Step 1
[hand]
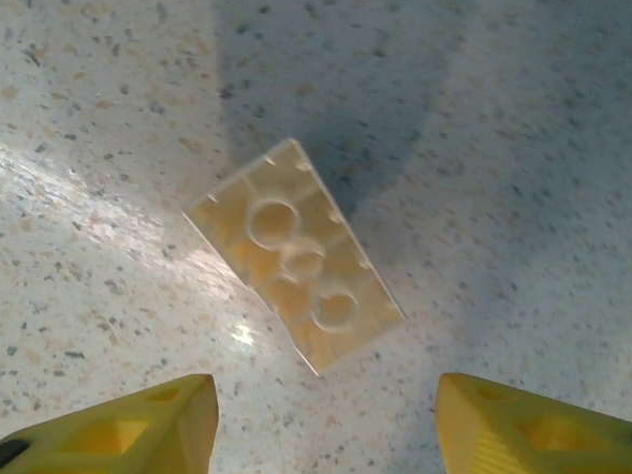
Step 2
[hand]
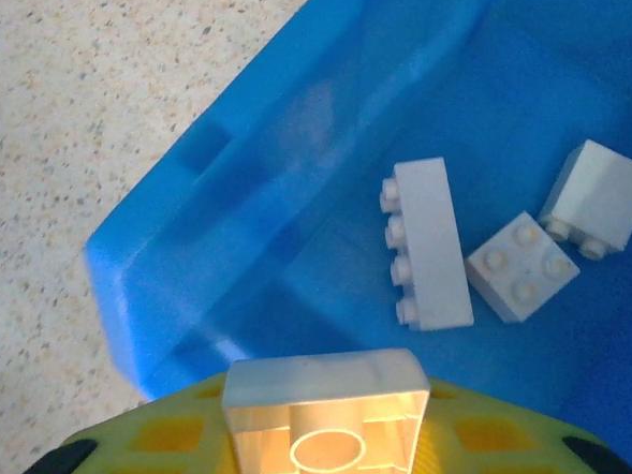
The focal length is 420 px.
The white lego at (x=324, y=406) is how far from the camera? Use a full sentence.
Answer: The z-distance from the camera to the white lego at (x=324, y=406) is 6.5 cm.
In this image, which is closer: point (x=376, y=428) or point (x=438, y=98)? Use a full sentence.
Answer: Of the two, point (x=376, y=428) and point (x=438, y=98), the one nearest the camera is point (x=376, y=428).
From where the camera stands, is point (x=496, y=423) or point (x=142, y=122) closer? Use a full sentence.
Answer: From the camera's viewpoint, the closer of point (x=496, y=423) and point (x=142, y=122) is point (x=496, y=423).
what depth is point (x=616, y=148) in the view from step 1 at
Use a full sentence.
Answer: The scene depth at point (x=616, y=148) in the view from step 1 is 13.9 cm.
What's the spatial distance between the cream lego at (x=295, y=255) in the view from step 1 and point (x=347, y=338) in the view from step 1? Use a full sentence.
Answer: Between the cream lego at (x=295, y=255) in the view from step 1 and point (x=347, y=338) in the view from step 1, the distance is 3.1 cm.
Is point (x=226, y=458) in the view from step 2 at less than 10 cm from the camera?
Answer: Yep.
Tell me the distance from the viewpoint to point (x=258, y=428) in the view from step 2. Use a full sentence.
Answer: From where the picture was taken, point (x=258, y=428) in the view from step 2 is about 6.6 cm away.
